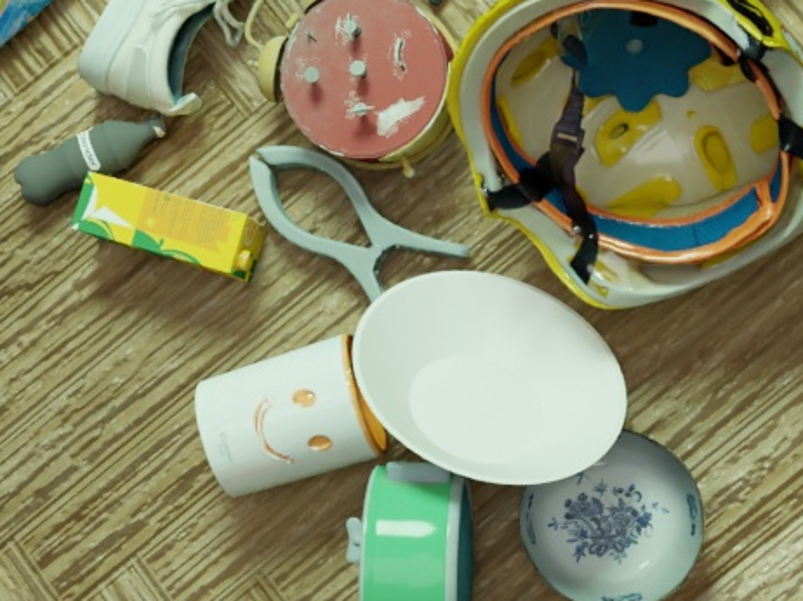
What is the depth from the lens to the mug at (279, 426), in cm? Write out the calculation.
Edge pixels: (202, 448), (360, 396)
Real span across the line of sight ~ 10.8 cm
Apparent span = sqrt((360 - 202)**2 + (448 - 396)**2) = 166 px
Focal length ~ 1590 px
Distance from the camera = focal length * real span / apparent span = 1590 * 10.8 / 166 = 103.4 cm
